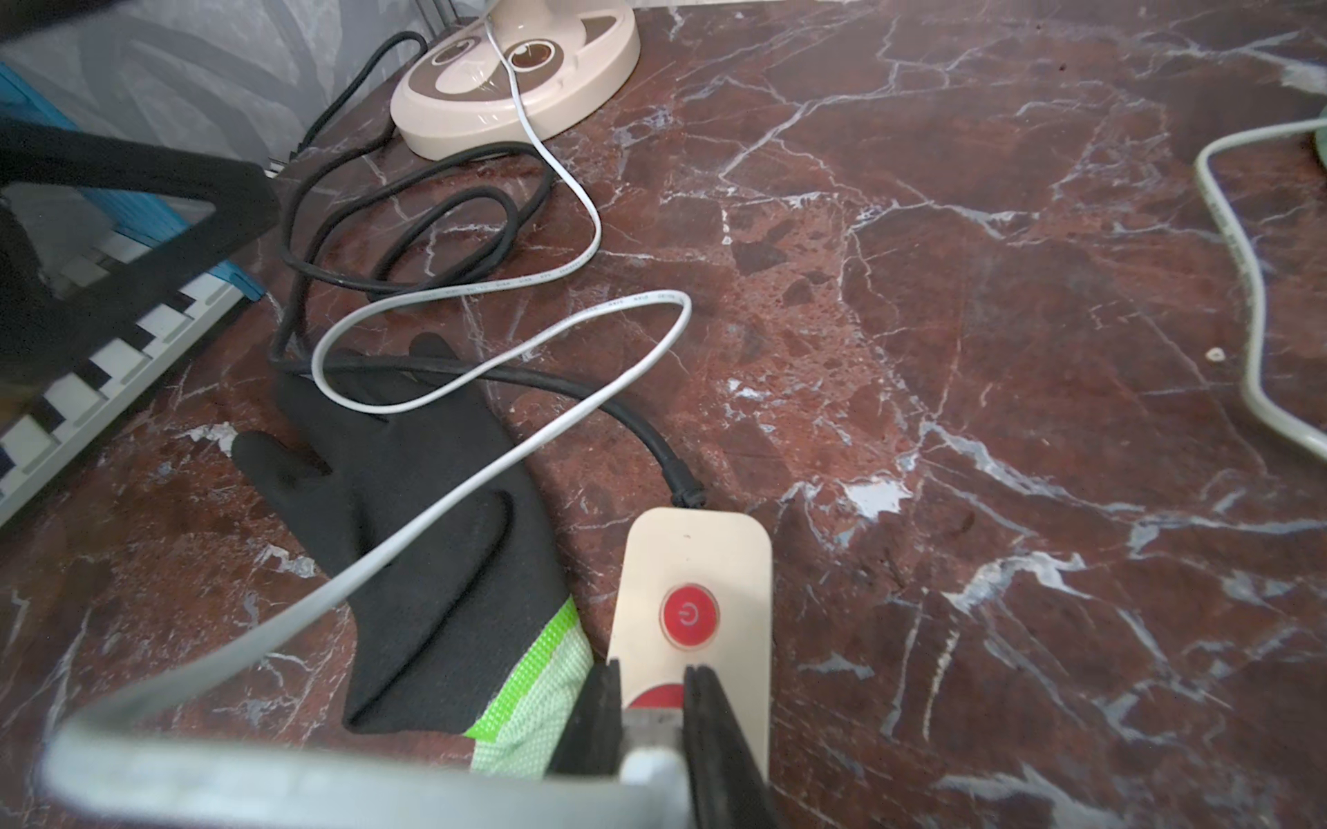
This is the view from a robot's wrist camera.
### Guess how far the pale plug is from the lens.
a: 0.129 m b: 0.079 m
b

### Width across the red button, please.
0.017 m

### Camera distance of the black glove?
a: 0.169 m b: 0.094 m
a

